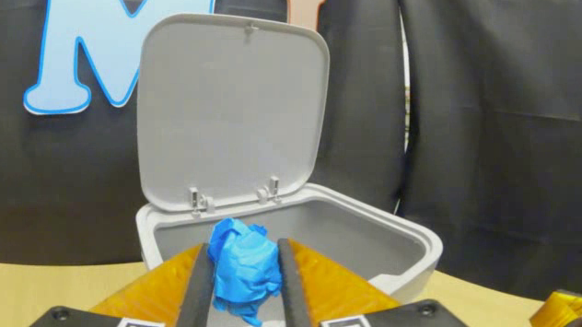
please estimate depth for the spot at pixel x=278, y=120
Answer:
About 331 mm.
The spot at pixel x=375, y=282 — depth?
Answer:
202 mm from the camera.
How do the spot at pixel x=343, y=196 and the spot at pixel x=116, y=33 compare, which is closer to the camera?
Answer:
The spot at pixel x=343, y=196 is in front.
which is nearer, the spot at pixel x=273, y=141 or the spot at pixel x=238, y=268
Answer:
That's the spot at pixel x=238, y=268.
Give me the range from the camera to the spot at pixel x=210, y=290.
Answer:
I'd say 107 mm.
